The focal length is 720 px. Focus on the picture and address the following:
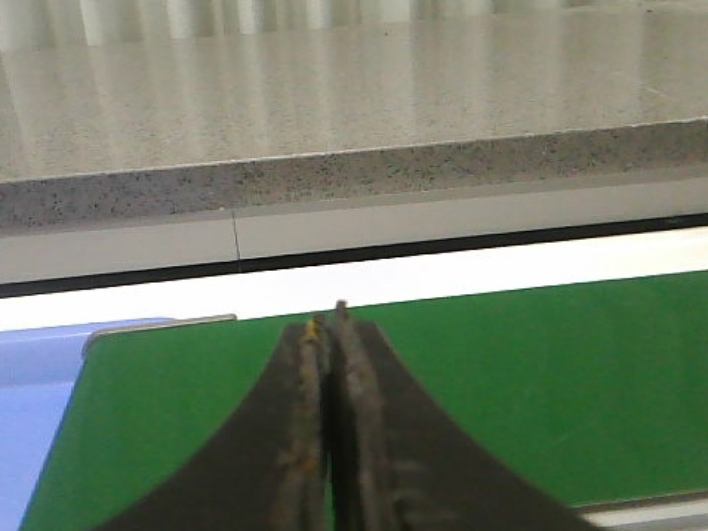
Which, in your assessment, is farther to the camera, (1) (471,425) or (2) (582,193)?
(2) (582,193)

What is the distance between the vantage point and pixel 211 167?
53.6 cm

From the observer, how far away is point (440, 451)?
8.0 cm

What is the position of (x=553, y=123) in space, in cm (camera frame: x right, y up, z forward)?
(15.9, 11.4, 58.0)

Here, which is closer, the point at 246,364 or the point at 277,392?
the point at 277,392

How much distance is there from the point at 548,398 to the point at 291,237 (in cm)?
30.8

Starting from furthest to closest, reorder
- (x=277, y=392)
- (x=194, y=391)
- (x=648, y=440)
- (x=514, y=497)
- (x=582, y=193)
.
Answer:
(x=582, y=193), (x=194, y=391), (x=648, y=440), (x=277, y=392), (x=514, y=497)

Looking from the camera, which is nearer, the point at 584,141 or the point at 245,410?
the point at 245,410

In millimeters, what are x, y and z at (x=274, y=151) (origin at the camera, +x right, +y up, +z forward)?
(-61, 88, 554)

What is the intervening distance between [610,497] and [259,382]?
0.212 metres

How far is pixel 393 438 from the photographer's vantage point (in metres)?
0.083

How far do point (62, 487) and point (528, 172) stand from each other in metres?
0.414

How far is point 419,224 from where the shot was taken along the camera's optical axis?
0.596m

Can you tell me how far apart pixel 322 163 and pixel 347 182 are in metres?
0.026

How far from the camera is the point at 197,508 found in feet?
0.225

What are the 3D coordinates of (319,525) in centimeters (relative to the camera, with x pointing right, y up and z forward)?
(-0.3, -2.5, 7.4)

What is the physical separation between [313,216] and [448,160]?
11.5 cm

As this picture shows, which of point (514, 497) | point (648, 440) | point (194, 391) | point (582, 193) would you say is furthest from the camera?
point (582, 193)

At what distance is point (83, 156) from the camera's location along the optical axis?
56.5 cm

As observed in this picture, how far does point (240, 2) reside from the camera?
1007mm

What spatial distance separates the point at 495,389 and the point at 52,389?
0.887 feet

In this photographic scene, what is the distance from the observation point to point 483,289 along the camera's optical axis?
0.538m

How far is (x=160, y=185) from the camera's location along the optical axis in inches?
21.16
